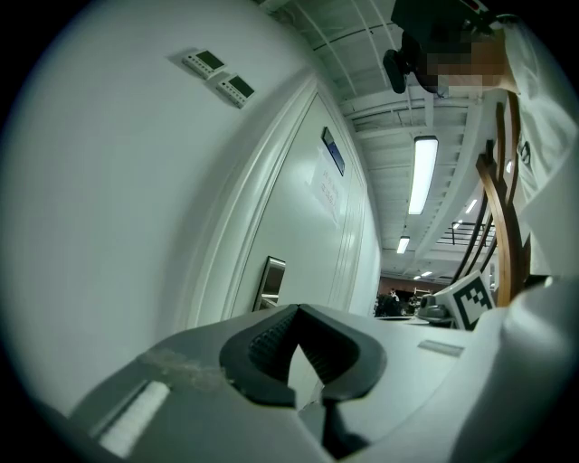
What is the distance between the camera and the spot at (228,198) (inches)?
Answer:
Roughly 9.6 in.
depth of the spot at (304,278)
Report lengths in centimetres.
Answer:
Approximately 49.8 cm.
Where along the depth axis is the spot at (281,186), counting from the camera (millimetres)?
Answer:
About 390 mm.
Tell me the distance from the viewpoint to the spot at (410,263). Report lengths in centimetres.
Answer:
336.7 cm.
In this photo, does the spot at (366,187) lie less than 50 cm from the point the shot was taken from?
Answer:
No
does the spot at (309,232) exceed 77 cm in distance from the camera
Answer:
No
